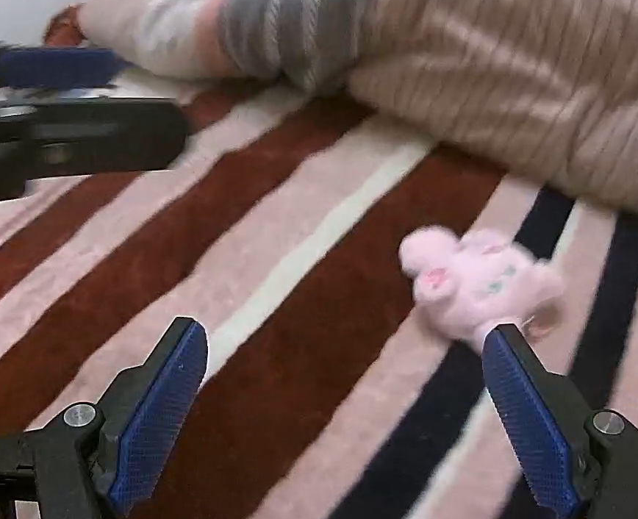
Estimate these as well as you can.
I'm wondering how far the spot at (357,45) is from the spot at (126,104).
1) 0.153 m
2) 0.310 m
2) 0.310 m
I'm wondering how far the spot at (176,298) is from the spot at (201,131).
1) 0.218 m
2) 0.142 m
1) 0.218 m
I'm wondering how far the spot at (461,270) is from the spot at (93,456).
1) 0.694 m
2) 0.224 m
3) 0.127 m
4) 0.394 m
2) 0.224 m
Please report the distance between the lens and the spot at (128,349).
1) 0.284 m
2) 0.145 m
1) 0.284 m
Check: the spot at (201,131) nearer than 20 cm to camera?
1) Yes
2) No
2) No
